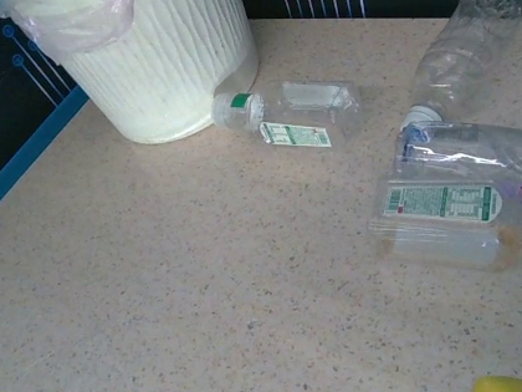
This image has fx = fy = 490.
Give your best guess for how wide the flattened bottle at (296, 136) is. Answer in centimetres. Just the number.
6.4
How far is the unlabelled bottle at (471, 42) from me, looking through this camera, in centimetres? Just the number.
43.2
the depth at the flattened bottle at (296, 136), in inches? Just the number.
19.4
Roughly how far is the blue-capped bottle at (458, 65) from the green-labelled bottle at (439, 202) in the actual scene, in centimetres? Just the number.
15.8
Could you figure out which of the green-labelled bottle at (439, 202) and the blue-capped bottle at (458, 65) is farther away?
blue-capped bottle
